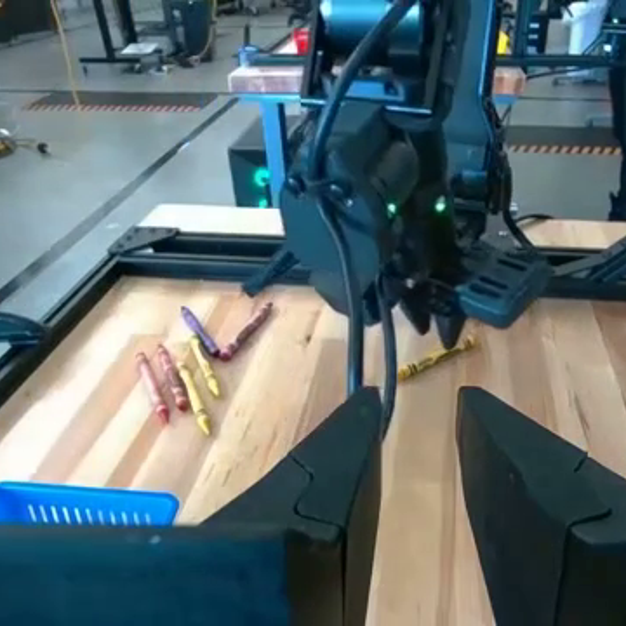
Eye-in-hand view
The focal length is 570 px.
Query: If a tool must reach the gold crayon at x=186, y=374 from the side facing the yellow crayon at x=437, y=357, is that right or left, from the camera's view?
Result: Right.
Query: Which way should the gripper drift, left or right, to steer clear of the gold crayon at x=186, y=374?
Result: Right.
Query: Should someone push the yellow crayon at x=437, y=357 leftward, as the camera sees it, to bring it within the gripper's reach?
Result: Yes.
